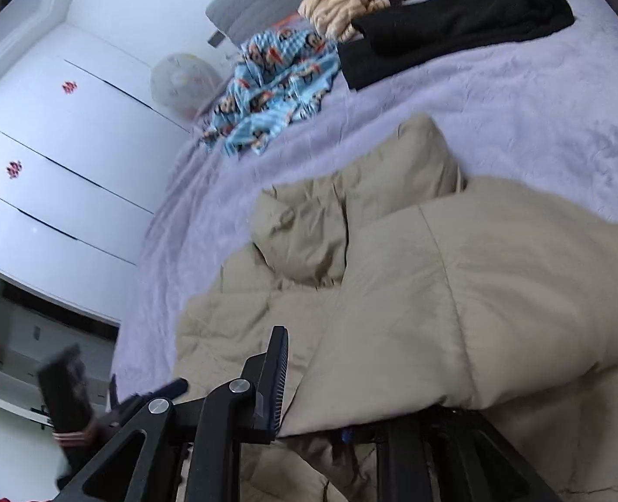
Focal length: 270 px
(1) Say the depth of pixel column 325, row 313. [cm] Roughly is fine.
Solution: Roughly 23 cm.
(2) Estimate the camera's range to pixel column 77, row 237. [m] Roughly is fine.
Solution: Roughly 1.17 m.
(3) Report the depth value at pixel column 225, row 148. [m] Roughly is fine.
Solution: Roughly 0.52 m.
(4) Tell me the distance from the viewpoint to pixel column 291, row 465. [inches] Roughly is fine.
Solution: Roughly 7 in.
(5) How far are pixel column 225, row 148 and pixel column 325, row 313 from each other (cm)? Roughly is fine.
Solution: Roughly 45 cm.
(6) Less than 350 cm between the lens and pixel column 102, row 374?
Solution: Yep.
